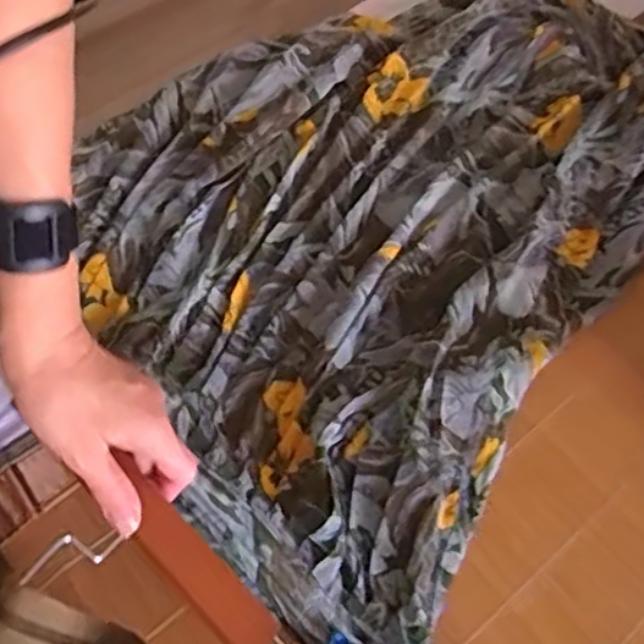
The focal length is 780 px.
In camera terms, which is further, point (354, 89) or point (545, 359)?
point (354, 89)

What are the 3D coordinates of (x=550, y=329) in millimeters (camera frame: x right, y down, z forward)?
(168, 3, 606)

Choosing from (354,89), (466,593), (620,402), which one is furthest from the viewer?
(354,89)

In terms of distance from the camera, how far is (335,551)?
514 millimetres

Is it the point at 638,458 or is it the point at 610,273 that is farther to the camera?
the point at 610,273

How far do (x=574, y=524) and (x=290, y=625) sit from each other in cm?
20.8

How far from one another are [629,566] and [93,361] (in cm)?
37.7

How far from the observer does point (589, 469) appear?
0.58m

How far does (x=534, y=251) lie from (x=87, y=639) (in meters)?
0.43

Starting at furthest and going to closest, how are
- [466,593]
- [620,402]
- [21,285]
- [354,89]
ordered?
[354,89], [620,402], [466,593], [21,285]

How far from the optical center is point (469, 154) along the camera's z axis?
67.0cm

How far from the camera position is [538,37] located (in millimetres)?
713

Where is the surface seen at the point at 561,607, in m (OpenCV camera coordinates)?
(0.151, 0.181, 0.541)

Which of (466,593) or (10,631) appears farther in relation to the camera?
(466,593)

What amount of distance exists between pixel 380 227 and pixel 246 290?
0.406 feet

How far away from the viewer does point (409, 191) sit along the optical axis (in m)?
0.68

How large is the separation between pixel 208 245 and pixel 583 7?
423 mm

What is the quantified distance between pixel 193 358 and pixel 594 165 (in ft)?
1.21

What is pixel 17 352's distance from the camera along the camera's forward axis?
1.290 ft

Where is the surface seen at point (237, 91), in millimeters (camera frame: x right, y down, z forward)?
(-74, -203, 666)

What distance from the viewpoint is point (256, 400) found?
57.2 cm

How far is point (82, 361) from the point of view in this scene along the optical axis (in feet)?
1.36

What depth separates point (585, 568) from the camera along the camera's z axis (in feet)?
1.81
